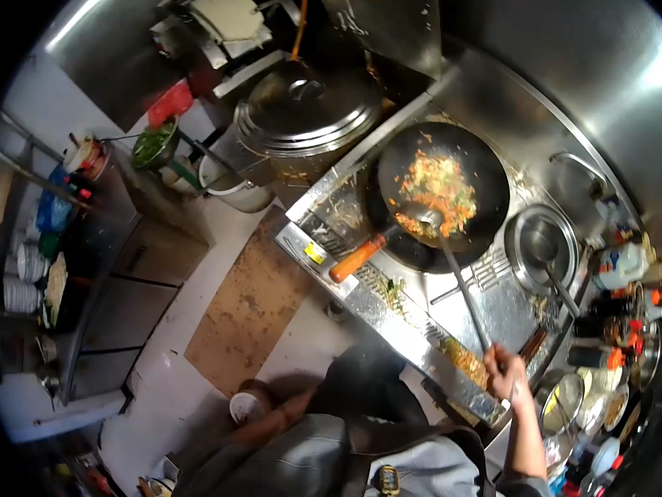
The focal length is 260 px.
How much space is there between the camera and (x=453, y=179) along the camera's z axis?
26.57 inches

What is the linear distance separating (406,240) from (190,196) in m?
1.69

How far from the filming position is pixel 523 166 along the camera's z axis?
71.4cm

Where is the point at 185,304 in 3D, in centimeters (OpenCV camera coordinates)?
(-105.5, 37.8, 159.1)

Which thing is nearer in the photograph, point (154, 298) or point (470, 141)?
point (470, 141)

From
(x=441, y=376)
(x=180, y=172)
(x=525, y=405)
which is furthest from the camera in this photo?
(x=180, y=172)

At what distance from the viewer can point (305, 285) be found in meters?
1.54

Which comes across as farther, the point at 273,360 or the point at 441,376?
the point at 273,360

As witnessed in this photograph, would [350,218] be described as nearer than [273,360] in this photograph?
Yes

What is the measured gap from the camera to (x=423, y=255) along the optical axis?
607 mm

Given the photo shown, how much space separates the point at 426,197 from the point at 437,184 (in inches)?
2.24

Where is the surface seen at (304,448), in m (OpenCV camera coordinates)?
(-0.035, 0.214, 0.212)

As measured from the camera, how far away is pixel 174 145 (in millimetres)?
1327

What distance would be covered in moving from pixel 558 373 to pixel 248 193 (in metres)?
1.78

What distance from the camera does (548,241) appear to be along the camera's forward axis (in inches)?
24.79

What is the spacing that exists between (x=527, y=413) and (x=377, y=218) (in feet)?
1.77

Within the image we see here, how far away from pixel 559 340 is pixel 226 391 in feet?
6.18

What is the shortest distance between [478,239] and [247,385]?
1569 millimetres

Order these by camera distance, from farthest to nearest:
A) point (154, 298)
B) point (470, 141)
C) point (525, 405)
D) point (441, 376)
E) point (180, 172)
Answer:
1. point (180, 172)
2. point (154, 298)
3. point (470, 141)
4. point (441, 376)
5. point (525, 405)

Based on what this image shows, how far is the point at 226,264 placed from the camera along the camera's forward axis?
1.64m

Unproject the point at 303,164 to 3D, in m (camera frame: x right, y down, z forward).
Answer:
(-0.094, -0.280, 0.816)

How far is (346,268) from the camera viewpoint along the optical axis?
0.51 metres

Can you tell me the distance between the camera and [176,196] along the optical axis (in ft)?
5.39
